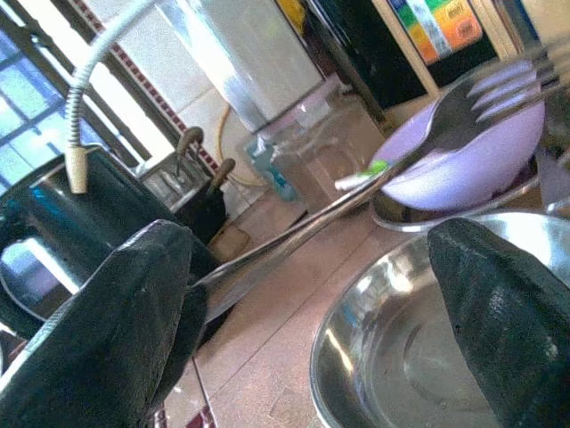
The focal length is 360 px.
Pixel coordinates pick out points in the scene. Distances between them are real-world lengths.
The segment joining point (x=118, y=29) and point (x=185, y=173) has a length of 31.5 centimeters.
Point (x=141, y=154) is more remote from the camera than point (x=452, y=382) by 68.1 centimeters.
The segment joining point (x=141, y=154) and point (x=516, y=173) has a length of 80.7 centimeters.
The actual distance between point (x=503, y=328) and point (x=452, y=382) is close to 13.9 centimeters.
The scene depth at point (x=503, y=328) is 6.8 centimeters.
Along the camera's viewing axis, point (x=185, y=173) is 64.5 centimeters out.
